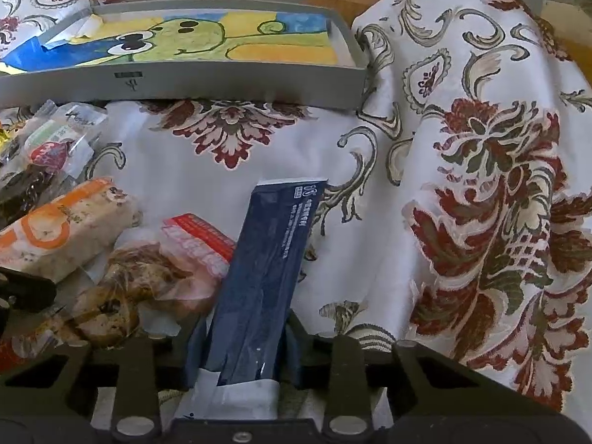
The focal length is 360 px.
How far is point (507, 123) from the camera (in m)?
0.17
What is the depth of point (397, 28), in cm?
30.7
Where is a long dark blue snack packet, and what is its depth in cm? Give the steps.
Pixel: (258, 285)
Edges: (228, 270), (294, 288)
Size in the image = sqrt((294 - 228)^2 + (288 - 270)^2) = 68 px
True size ≈ 2.9 cm
Depth = focal length * true size / size in the image = 360 * 2.9 / 68 = 15.4 cm
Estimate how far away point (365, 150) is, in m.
0.23
